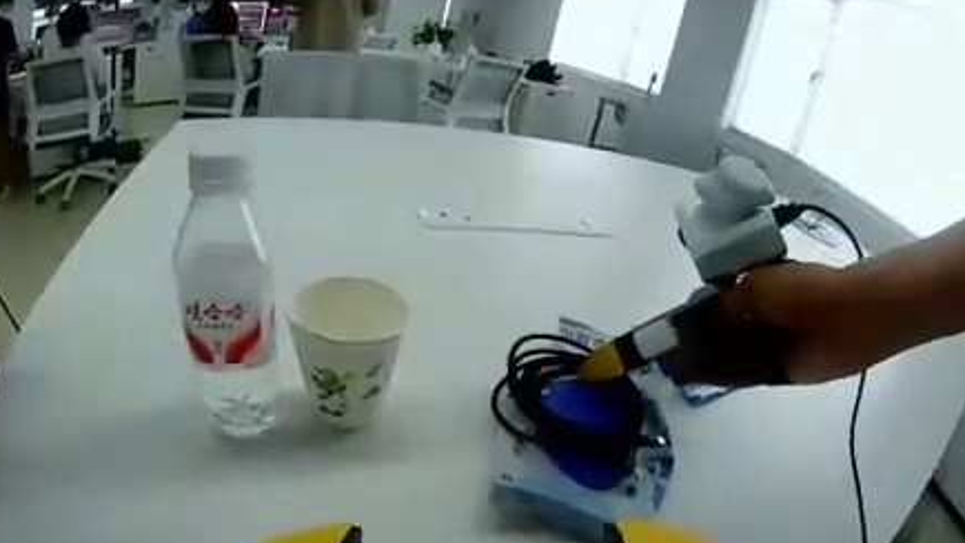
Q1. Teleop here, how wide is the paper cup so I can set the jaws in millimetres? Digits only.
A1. 60

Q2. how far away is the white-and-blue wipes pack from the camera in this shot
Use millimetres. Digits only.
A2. 260

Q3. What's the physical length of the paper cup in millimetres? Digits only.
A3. 89

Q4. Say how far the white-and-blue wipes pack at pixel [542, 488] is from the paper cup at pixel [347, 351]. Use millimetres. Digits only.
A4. 136

